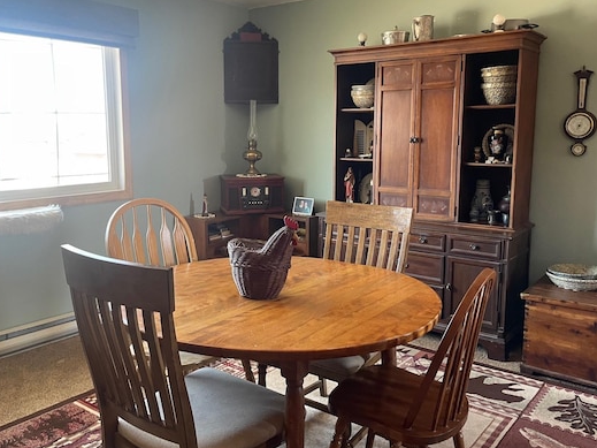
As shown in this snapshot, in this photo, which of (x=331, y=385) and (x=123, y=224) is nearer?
(x=123, y=224)

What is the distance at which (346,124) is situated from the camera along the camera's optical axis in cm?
398

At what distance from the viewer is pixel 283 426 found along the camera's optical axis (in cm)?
168

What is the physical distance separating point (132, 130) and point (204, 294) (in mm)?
2122

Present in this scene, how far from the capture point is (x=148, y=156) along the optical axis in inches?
153

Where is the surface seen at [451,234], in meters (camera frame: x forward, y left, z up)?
(3.33, -0.89, -0.06)

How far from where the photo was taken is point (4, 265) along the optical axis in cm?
316

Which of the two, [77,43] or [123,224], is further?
[77,43]

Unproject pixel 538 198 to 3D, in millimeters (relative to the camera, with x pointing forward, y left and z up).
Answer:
(3502, -1471, 155)

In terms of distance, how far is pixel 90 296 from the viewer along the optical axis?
1.45 metres

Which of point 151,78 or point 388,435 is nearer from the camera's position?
point 388,435

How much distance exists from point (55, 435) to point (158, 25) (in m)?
2.69

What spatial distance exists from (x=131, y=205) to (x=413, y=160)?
5.79 feet

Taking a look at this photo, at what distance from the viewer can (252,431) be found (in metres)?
1.60

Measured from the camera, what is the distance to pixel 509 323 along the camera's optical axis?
328 cm

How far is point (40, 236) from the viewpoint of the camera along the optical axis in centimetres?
331

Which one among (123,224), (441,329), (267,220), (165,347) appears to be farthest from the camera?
(267,220)

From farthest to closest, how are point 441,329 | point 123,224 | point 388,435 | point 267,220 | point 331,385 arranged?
point 267,220 > point 441,329 > point 331,385 > point 123,224 > point 388,435

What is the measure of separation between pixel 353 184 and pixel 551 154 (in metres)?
1.26

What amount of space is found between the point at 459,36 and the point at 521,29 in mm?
326

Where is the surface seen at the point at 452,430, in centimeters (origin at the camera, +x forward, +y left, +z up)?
(166, -45, -60)

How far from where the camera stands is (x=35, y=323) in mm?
3346

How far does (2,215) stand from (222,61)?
207 centimetres
